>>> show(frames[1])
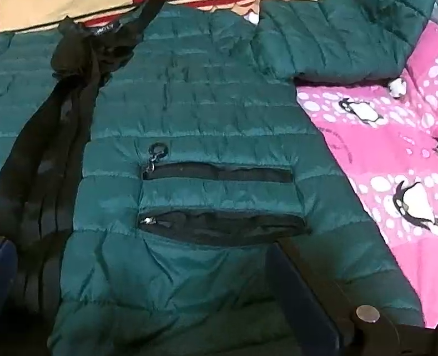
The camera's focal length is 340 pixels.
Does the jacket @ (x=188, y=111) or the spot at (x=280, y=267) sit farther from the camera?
jacket @ (x=188, y=111)
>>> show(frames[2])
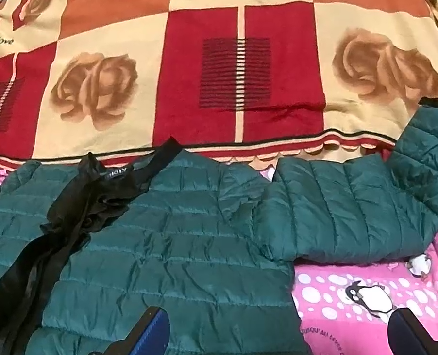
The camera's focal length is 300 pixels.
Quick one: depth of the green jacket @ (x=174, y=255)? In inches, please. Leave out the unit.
11
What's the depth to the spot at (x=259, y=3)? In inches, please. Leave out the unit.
19
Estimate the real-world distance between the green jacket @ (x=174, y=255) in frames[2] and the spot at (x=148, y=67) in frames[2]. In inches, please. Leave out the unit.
15
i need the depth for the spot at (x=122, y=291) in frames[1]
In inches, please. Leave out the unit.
8
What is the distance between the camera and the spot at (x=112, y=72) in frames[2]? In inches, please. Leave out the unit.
20
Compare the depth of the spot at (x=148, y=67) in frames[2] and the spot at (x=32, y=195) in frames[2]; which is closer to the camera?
spot at (x=32, y=195) in frames[2]
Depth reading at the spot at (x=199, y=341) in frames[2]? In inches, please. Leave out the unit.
7
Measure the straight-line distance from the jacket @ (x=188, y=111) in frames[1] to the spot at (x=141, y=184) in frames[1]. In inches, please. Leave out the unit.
4
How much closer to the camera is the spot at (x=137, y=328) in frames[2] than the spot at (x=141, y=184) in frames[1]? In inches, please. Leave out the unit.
6
